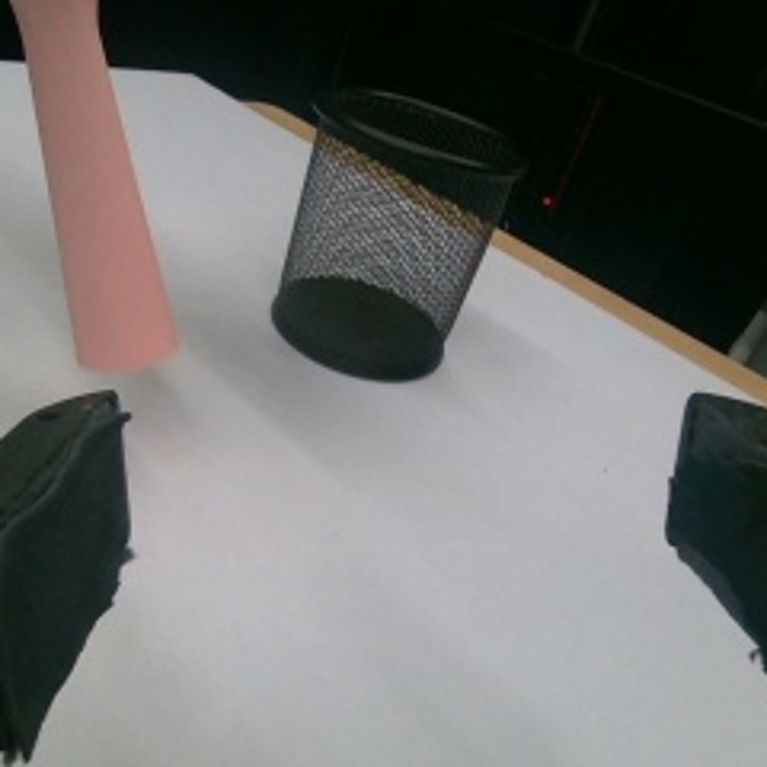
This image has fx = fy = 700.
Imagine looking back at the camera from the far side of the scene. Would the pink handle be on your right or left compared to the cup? Right
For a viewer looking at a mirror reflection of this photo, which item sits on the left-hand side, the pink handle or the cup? The cup
